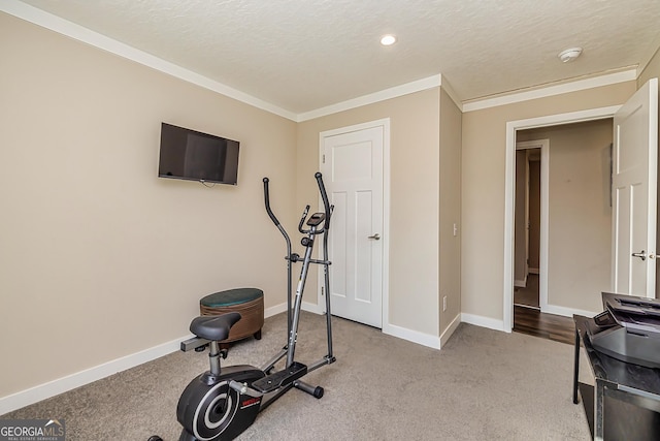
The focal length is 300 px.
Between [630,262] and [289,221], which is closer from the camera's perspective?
[630,262]

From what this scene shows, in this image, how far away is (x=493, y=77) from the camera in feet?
8.73

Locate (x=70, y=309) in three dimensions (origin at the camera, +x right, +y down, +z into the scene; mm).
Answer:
(-1740, 595, 1983)

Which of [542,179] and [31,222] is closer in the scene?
[31,222]

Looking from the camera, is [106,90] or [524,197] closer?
[106,90]

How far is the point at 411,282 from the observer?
284cm

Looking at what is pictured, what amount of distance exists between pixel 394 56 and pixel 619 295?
212cm

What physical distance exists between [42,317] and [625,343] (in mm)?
3098

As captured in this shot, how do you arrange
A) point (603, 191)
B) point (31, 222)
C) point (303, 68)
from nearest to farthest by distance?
1. point (31, 222)
2. point (303, 68)
3. point (603, 191)

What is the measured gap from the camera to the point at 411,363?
2385 millimetres

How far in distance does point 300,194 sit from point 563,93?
2850 mm

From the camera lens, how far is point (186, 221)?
8.56 feet

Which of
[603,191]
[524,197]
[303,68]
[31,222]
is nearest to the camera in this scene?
[31,222]

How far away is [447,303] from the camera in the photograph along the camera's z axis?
9.48ft

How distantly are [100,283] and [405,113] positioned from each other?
114 inches

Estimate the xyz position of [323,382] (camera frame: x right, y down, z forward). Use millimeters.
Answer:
(-47, 1147, 2094)

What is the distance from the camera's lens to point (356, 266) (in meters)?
3.27

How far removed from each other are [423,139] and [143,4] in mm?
2270

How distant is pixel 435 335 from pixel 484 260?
1058 millimetres

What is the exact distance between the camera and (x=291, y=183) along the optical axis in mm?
3682

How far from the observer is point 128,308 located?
2.25 m

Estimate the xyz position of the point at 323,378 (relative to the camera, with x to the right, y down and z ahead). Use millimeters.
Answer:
(-49, 1145, 2145)

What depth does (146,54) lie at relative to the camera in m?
2.30
